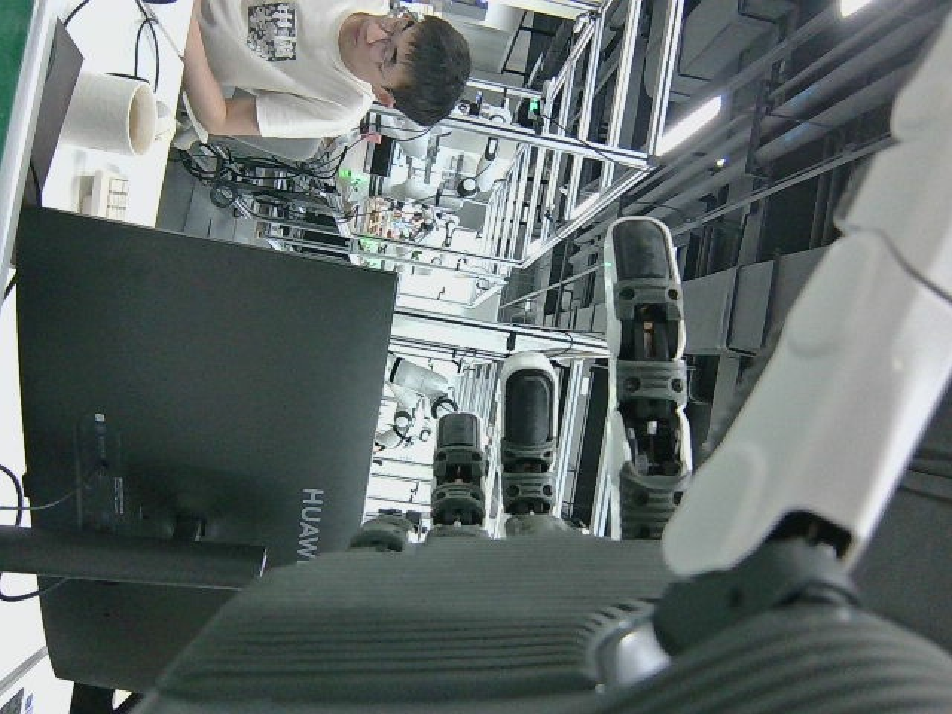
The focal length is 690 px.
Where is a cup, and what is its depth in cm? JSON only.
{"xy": [110, 115], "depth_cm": 76.1}
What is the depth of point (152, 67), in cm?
101.8
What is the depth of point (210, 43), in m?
1.505
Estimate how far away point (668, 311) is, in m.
0.176
